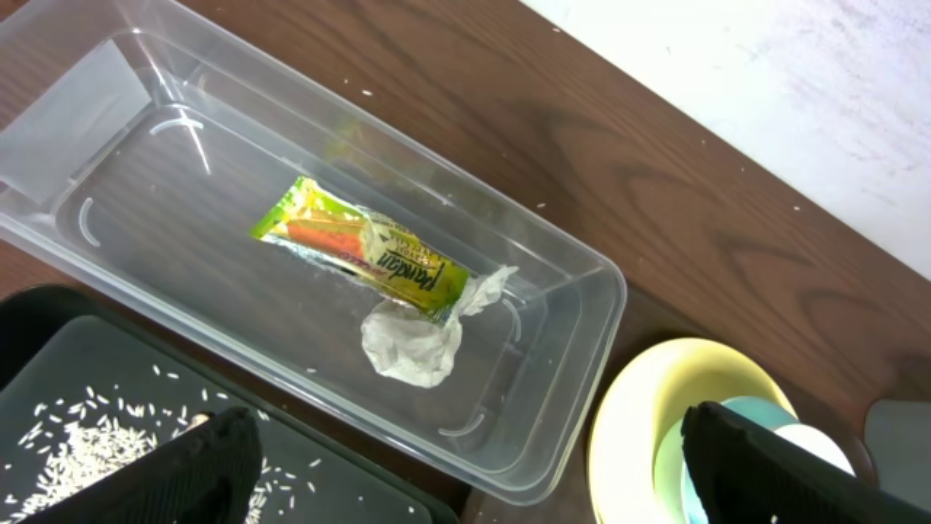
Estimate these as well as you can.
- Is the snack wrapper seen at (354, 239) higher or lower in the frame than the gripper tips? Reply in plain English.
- The snack wrapper seen at (354, 239) is higher in the frame.
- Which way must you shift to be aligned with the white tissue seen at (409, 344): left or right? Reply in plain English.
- Left!
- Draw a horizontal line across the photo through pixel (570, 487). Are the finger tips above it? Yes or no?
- Yes.
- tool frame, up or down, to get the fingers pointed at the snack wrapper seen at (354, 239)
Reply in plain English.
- Go down.
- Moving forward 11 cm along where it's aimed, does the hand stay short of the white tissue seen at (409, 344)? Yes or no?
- Yes.
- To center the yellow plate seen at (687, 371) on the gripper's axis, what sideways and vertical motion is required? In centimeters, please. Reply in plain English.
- It's 16.5 cm to the right and 15.8 cm down.
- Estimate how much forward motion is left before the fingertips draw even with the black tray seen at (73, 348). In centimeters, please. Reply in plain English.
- About 14.7 cm, forward only.
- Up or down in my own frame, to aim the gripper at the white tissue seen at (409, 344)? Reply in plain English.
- Move the gripper down.
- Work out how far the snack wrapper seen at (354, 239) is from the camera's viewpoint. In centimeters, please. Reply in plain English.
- Around 30.1 cm.
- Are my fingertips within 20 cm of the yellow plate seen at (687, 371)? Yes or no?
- No.
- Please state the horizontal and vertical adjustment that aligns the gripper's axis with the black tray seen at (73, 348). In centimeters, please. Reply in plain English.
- The sideways and vertical offset from the gripper's axis to the black tray seen at (73, 348) is 22.6 cm to the left and 8.9 cm down.
